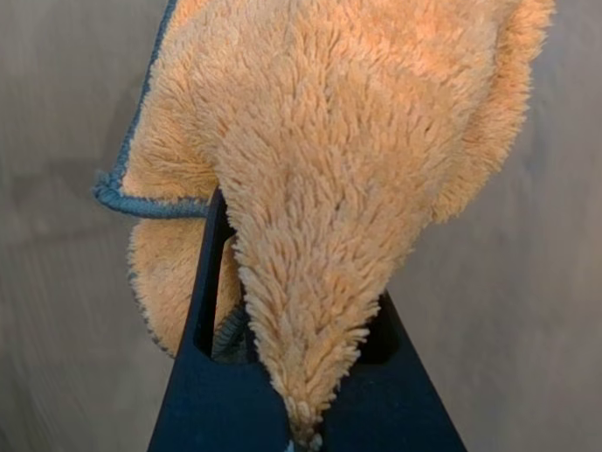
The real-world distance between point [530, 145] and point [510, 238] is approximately 7cm.
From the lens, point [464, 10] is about 9cm away.
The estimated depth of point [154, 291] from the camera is 13cm.
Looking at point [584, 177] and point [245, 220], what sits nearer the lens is point [245, 220].
